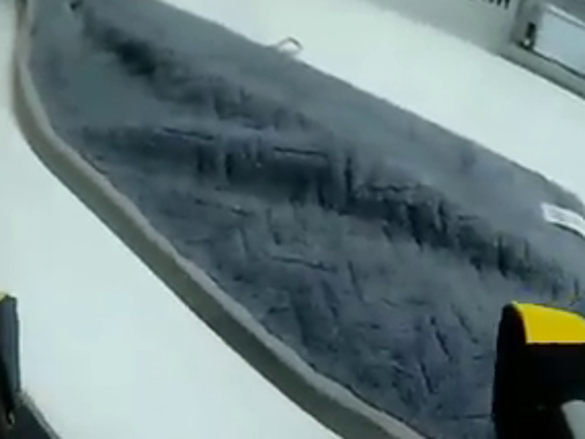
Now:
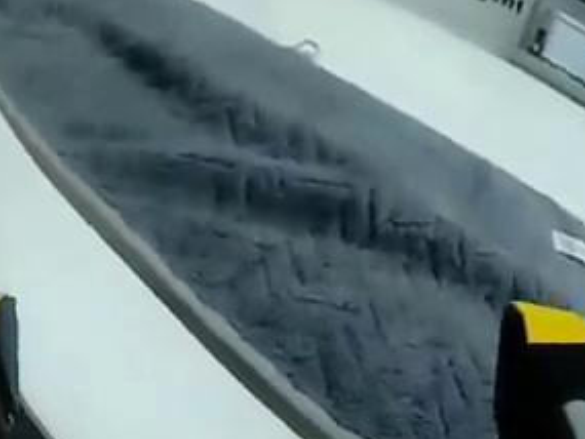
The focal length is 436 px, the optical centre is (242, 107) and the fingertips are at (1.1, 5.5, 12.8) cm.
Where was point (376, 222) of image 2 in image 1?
[353, 188]
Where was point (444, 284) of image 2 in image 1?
[426, 247]
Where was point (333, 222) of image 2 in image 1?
[310, 189]
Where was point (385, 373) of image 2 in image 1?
[362, 327]
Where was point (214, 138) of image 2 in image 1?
[197, 116]
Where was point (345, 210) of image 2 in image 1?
[322, 177]
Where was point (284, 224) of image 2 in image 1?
[264, 193]
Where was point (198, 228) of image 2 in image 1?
[179, 196]
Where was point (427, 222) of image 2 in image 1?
[406, 187]
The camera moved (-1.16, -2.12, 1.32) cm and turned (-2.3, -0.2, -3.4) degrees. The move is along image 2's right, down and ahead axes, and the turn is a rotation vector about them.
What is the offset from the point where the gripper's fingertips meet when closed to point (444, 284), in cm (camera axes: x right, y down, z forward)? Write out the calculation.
Same point in image 1: (426, 247)
Lens distortion: too large to triangulate
Depth ≈ 19.1 cm
Right of the camera ≈ 10.2 cm
Down from the camera ≈ 9.0 cm
From the fingertips = (right, down, depth) − fingertips = (10.2, 9.0, 19.1) − (1.1, 5.5, 12.8) = (9.1, 3.5, 6.3) cm
Is that point where the fingertips would close? no
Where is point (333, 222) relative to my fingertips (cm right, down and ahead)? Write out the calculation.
Same point in image 1: (310, 189)
Lens distortion: small
With the camera's turn undone = (310, 189) rotated by (2.3, 0.2, 3.4) degrees = (307, 175)
Parallax in y = 175 − 222 = -47 px
Pixels from centre = 175 − 107 = 68 px
Depth = (focal length × move down − pixels from centre × move ahead) / parallax = (436 × (-2.12) − 68 × 1.32) / (-47) = (-924.32 − 89.76) / (-47) = -1014.08 / (-47) = 21.6 cm
Right of the camera ≈ 4.7 cm
Down from the camera ≈ 5.9 cm
From the fingertips = (right, down, depth) − fingertips = (4.7, 5.9, 21.6) − (1.1, 5.5, 12.8) = (3.6, 0.4, 8.8) cm
Is that point where the fingertips would close? no
